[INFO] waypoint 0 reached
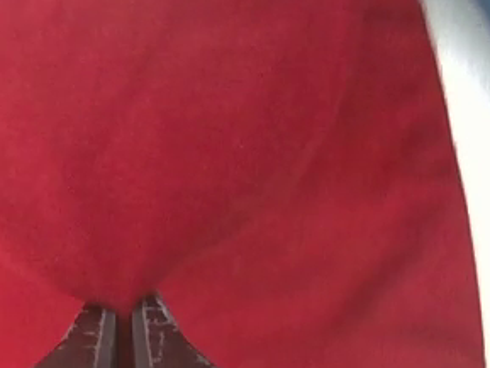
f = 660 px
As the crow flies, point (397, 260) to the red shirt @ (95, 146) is 4.2 inches.
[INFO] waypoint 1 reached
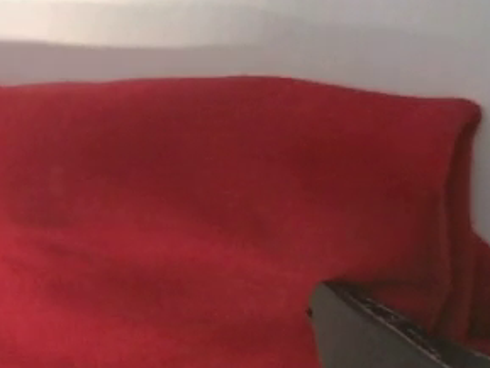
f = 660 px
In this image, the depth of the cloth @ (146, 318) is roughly 6.7 inches.
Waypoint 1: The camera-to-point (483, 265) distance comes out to 5.2 inches.
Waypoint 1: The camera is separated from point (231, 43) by 5.8 inches.
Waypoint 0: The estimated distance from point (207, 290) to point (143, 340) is 4.8 inches.
